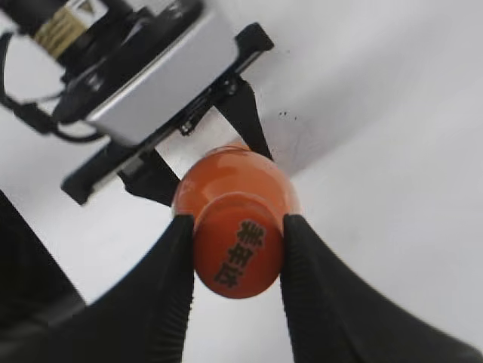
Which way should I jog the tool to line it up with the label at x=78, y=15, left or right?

left

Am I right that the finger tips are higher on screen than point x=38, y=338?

yes

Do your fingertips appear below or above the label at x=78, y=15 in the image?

below

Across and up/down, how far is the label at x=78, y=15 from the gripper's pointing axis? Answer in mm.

left: 83; up: 65

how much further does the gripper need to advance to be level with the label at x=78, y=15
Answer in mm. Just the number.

115

